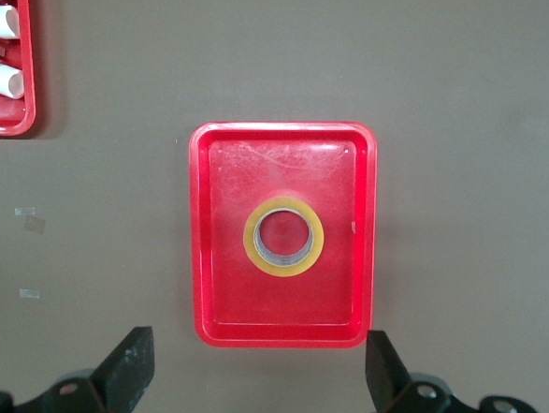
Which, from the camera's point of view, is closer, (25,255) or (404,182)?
(404,182)

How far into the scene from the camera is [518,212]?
0.530 m

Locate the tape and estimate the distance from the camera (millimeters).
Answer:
(284,235), 552 millimeters

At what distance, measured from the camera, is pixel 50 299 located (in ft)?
1.913

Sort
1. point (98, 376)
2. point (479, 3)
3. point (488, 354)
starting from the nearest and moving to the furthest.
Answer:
point (98, 376) < point (479, 3) < point (488, 354)

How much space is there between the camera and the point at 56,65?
1.769 feet

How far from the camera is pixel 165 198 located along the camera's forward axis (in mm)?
555

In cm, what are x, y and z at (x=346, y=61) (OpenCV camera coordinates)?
(10.4, -20.9, 51.7)

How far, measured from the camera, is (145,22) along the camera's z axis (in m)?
0.526

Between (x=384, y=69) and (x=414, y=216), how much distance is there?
0.724 feet

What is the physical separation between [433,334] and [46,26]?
74.5 centimetres

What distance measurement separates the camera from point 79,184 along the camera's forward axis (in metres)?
0.559

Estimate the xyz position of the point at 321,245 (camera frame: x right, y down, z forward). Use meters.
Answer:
(0.066, 0.055, 0.507)

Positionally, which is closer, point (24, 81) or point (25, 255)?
point (24, 81)

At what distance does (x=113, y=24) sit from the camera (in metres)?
0.529

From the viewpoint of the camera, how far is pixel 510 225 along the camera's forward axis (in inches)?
20.98

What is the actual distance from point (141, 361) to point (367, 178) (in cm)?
43.2

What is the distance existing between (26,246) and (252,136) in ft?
1.298

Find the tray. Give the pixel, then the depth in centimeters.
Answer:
(201,243), 53.3 centimeters
